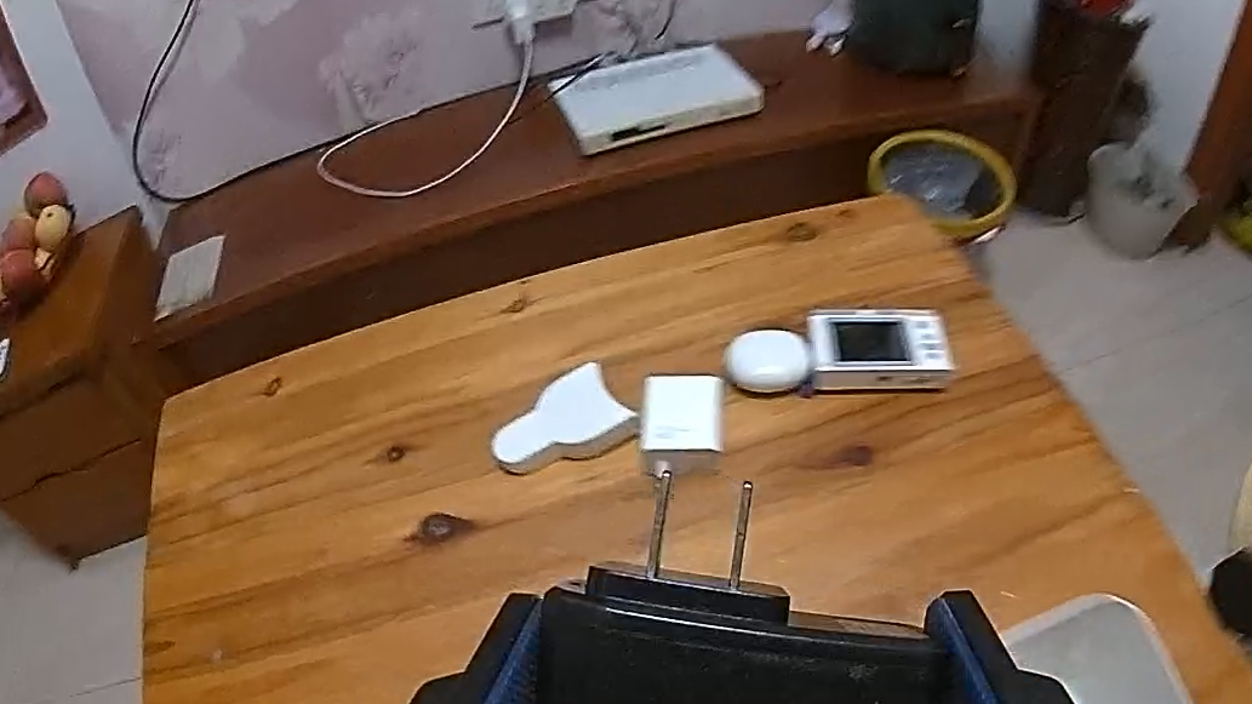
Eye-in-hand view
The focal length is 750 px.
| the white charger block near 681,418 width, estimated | 5 centimetres |
